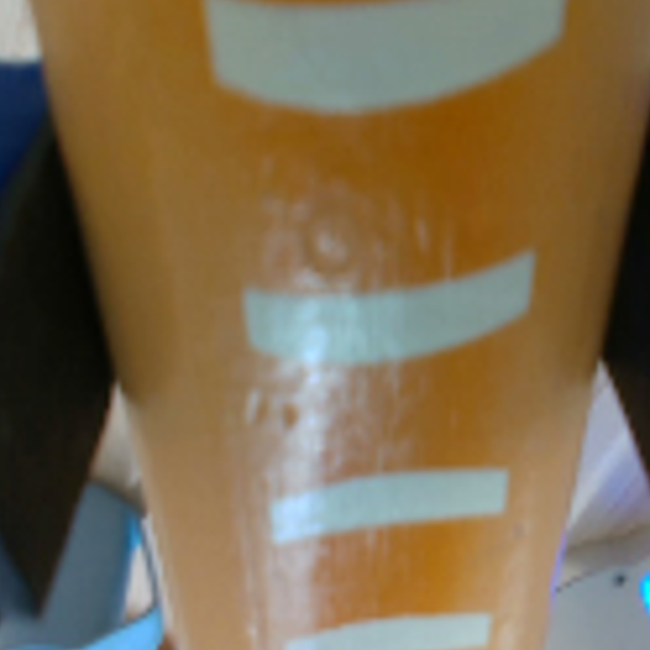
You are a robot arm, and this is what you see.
Operator: Check whether the distance from the camera to the spot at pixel <621, 474> exceeds 30 centimetres.
[A] Yes
[B] No
Robot: A
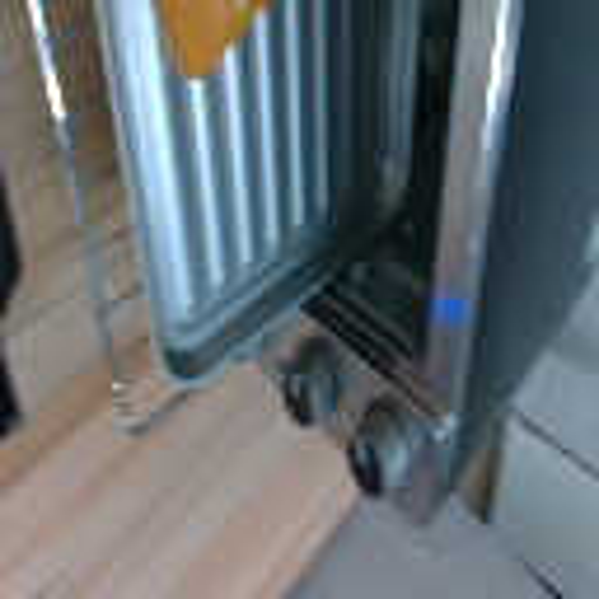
Operator: Check whether the distance from the camera to the oven seen at <503, 212> exceeds 10 centimetres.
[A] Yes
[B] No
Robot: A
